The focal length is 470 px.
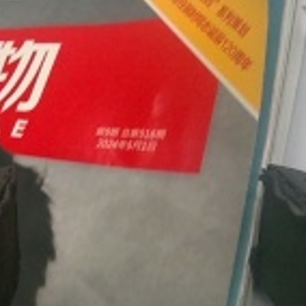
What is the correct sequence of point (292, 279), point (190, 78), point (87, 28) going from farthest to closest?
point (87, 28), point (190, 78), point (292, 279)

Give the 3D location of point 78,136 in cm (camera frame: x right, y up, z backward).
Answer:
(-2.1, 0.4, -12.9)

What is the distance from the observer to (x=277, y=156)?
108 millimetres

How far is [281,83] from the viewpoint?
127mm

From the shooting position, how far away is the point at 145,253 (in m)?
0.10

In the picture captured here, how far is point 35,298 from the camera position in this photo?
96 mm

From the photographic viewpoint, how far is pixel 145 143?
0.388ft

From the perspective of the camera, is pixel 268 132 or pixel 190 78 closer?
pixel 268 132

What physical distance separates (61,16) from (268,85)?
0.08m

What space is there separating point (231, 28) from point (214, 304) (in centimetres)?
7.9

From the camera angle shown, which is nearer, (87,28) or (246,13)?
(246,13)

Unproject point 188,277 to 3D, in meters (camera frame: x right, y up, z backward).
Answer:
(0.007, -0.024, -0.090)

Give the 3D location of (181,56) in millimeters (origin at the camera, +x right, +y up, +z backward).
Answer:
(8, 28, -140)

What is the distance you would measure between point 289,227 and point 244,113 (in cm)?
3.0

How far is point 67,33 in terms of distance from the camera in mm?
161

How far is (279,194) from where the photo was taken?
0.09 m

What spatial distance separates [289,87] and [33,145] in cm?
7.2

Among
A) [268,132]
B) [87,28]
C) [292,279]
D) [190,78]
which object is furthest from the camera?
[87,28]

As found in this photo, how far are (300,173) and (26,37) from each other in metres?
0.11

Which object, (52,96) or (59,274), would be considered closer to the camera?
(59,274)

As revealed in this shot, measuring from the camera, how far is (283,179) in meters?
0.09

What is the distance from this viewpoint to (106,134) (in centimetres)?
12.8
